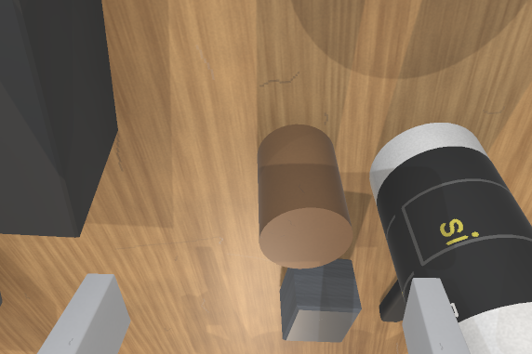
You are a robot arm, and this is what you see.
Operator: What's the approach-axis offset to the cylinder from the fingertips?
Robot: Only counting the approach direction, the cylinder is forward of the fingertip plane by 3.0 cm.
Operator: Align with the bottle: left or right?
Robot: The side of the gripper that the bottle is on is the right.
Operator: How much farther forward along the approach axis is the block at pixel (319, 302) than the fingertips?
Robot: The approach-axis offset between the TCP and the block at pixel (319, 302) is 5.4 cm.
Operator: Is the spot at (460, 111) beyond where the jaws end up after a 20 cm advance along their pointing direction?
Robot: no
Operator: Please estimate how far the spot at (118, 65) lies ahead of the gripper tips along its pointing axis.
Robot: Looking down the gripper's axis, the fingertips are behind the spot at (118, 65) by 6.0 cm.
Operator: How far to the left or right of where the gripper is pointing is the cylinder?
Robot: The arm's lateral step to align the jaws with the cylinder is 0.9 cm to the right.
